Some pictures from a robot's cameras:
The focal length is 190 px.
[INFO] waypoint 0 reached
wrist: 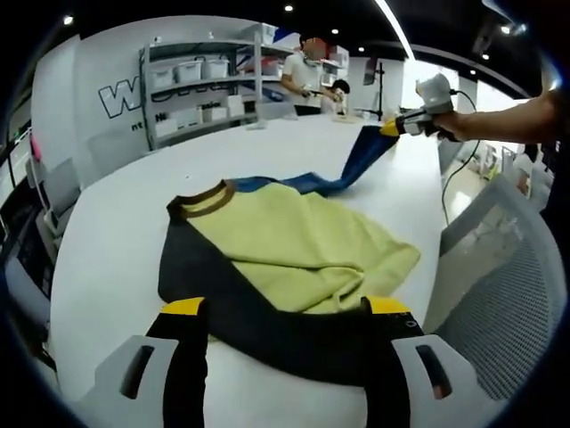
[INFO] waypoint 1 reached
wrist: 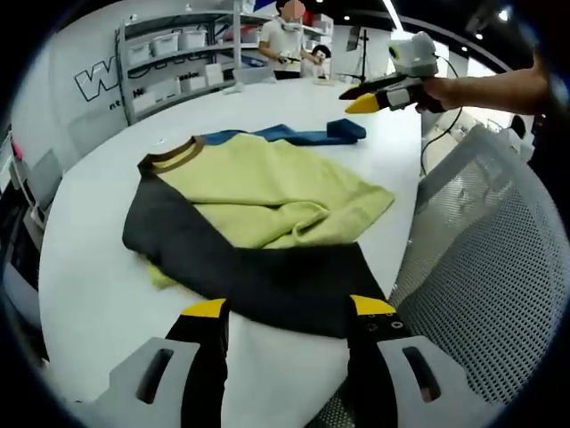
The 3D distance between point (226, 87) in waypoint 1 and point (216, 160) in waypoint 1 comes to 110.9 inches.
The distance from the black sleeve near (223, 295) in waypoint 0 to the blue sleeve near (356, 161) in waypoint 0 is 14.1 inches.
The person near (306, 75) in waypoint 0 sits 57.7 inches from the camera.
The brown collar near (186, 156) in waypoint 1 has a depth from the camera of 12.4 inches.
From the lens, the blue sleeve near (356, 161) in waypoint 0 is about 15.1 inches away.
